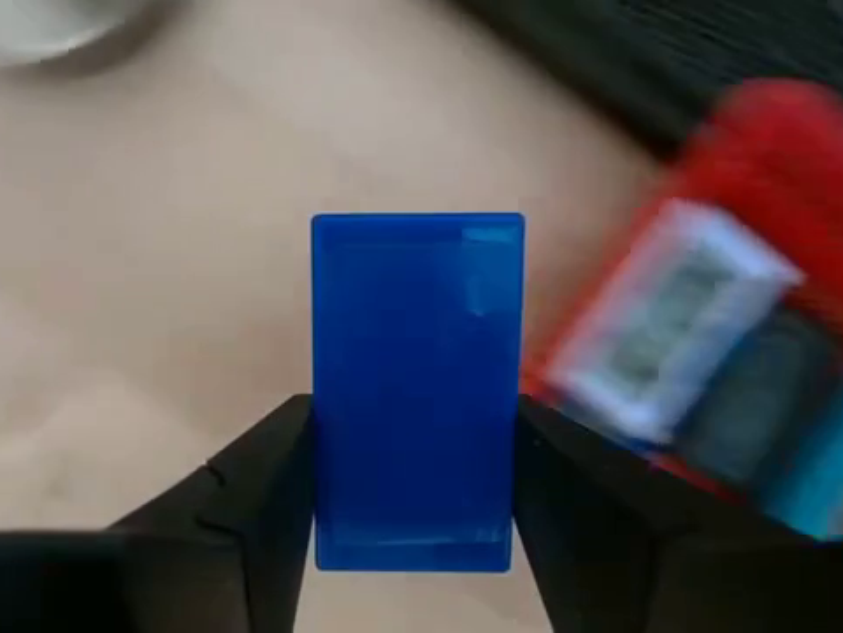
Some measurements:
* **longest extent of the blue rectangle at (x=413, y=273):** 0.060 meters
* **the blue rectangle at (x=413, y=273) real width:** 0.033 meters
